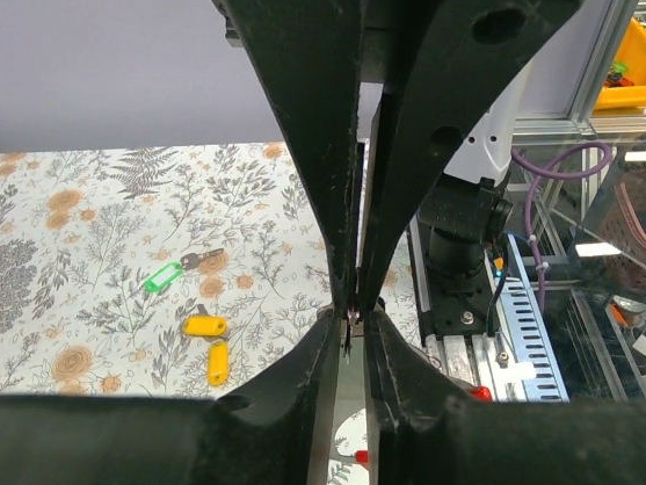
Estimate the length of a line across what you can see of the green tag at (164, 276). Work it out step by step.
Actual size ≈ 4.9 cm
Edges: (146, 290), (180, 264)
Apparent size = √((180 - 146)² + (290 - 264)²) = 43 px
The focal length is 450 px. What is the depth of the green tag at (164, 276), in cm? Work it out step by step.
Distance from the camera = focal length × actual size / apparent size = 450 × 4.9 / 43 = 51.3 cm
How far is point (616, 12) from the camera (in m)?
0.608
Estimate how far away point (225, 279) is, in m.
0.535
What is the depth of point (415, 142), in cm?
9.5
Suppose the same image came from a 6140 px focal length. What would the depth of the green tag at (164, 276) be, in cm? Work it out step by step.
Distance from the camera = focal length × actual size / apparent size = 6140 × 4.9 / 43 = 699.7 cm
